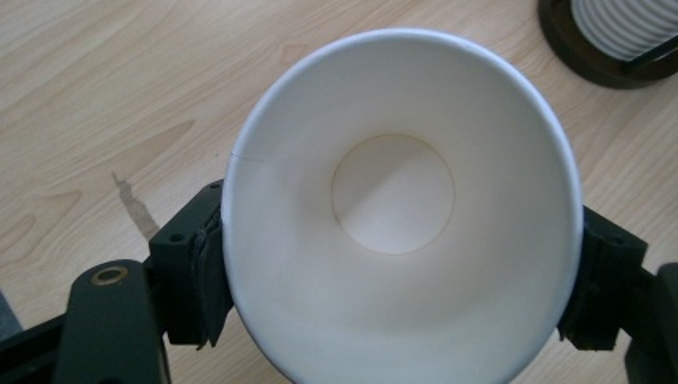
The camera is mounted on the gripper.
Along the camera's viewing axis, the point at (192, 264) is 6.7 cm out.
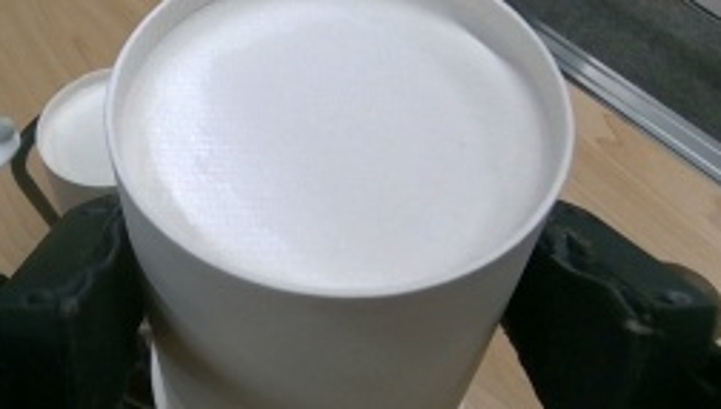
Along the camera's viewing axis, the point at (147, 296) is 8.1 cm out.
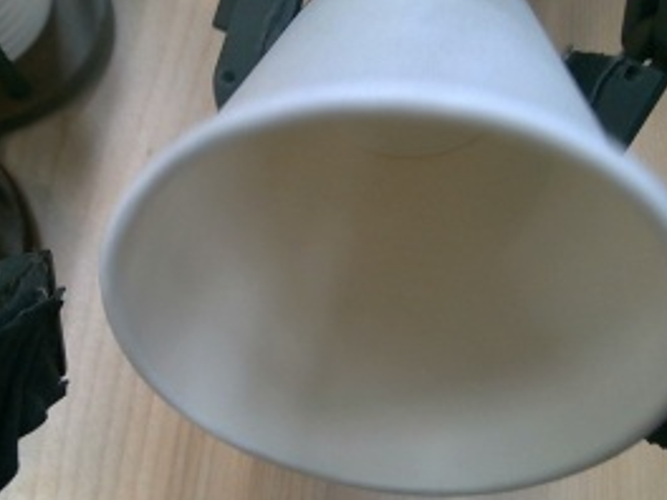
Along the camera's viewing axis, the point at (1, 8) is 16.5 cm out.
